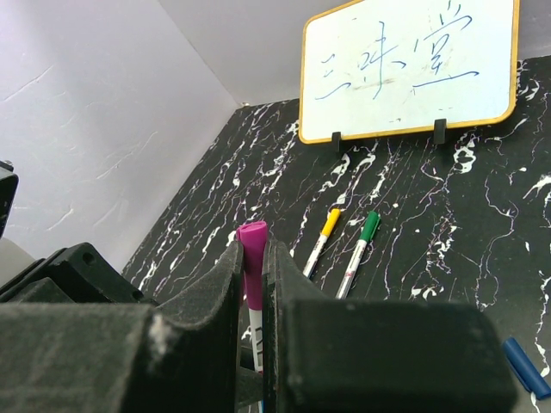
How much distance separates the camera from the point at (129, 190) (m)? Use a full sentence.
The z-distance from the camera to the point at (129, 190) is 0.712 meters.
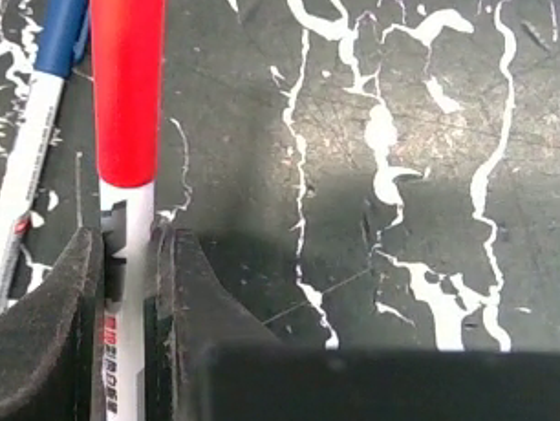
How much distance separates the camera from the point at (147, 147) (m)? Use a full sentence.
The z-distance from the camera to the point at (147, 147) is 0.124 meters.
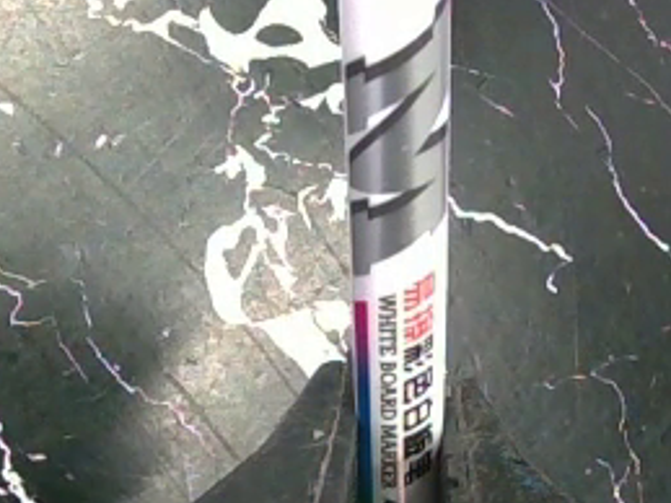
How much distance separates the camera from the point at (42, 203) (m)? Use a full sentence.
The z-distance from the camera to the point at (42, 203) is 0.192 meters.
